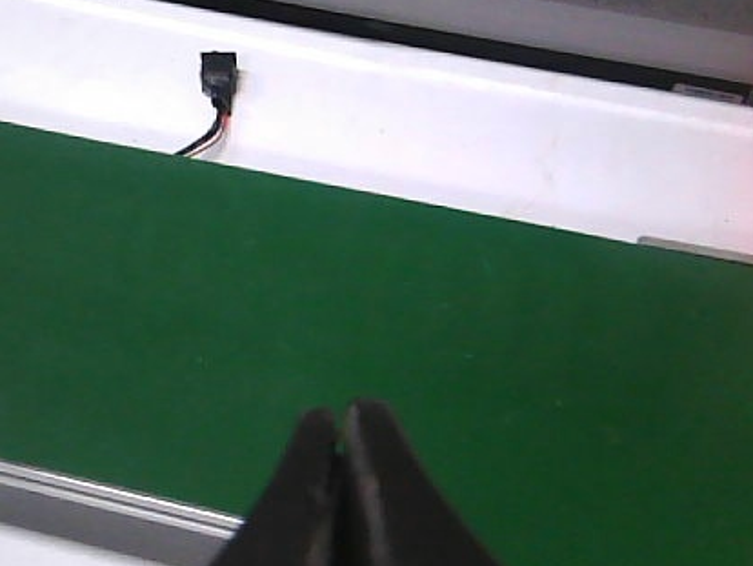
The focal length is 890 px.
[request] L/R offset to the green conveyor belt from the tips? Report lengths in m. Roughly is fine.
[reply] left by 0.11
[request] What is the depth gap between the gripper fingertips and the green conveyor belt, along the approach direction only? Report lengths in m. Roughly is fine. Leave out the unit.
[reply] 0.21
